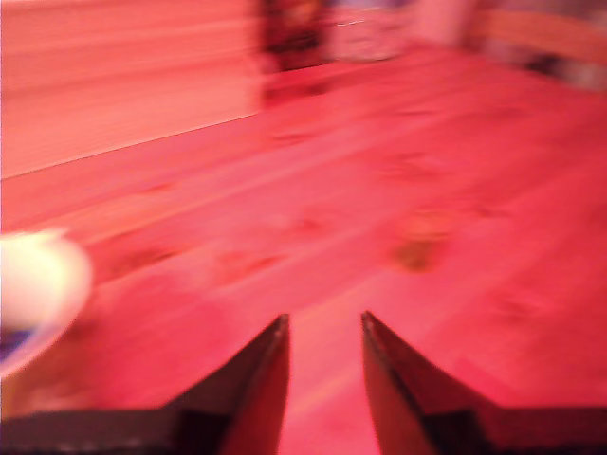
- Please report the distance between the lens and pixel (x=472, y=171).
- 40.2 centimetres
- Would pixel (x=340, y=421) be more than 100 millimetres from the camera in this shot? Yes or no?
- yes
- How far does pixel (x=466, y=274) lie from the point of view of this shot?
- 29.1 centimetres
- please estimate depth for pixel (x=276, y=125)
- 46.9 centimetres
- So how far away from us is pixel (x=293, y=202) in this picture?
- 35.4 centimetres
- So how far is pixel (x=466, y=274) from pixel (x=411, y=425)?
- 23.2 centimetres
